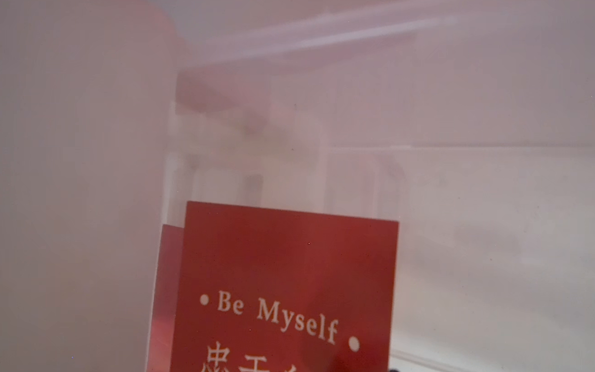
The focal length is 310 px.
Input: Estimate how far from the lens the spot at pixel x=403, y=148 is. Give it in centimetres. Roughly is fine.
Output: ~23 cm
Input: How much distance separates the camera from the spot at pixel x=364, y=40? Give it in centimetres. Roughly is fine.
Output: ~27 cm
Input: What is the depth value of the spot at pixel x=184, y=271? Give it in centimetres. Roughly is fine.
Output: ~11 cm
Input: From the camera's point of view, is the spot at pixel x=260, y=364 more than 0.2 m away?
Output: no
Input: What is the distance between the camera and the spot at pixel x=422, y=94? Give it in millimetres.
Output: ~232 mm
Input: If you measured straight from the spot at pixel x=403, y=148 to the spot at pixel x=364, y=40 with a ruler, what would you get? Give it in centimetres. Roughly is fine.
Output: ~10 cm
